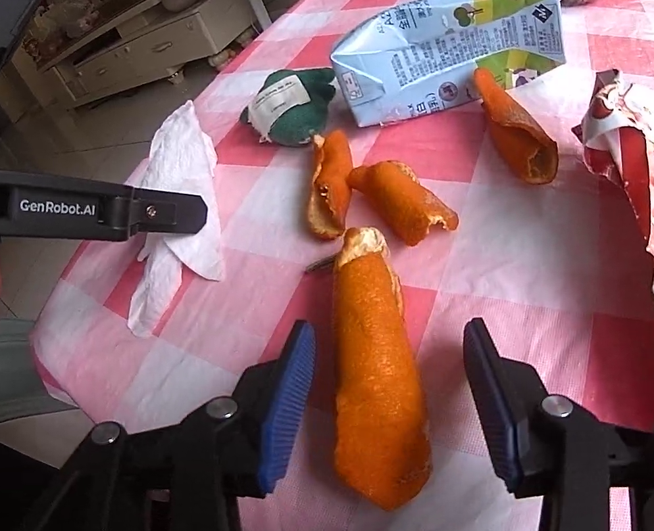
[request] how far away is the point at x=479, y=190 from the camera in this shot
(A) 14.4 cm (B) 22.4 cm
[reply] (A) 14.4 cm
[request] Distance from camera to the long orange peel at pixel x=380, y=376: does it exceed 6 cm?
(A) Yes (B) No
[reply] (A) Yes
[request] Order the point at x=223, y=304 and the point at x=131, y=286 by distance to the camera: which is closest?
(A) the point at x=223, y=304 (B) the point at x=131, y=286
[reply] (A) the point at x=223, y=304
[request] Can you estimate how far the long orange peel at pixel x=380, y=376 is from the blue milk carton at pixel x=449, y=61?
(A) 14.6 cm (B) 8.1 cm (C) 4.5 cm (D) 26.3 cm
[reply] (A) 14.6 cm
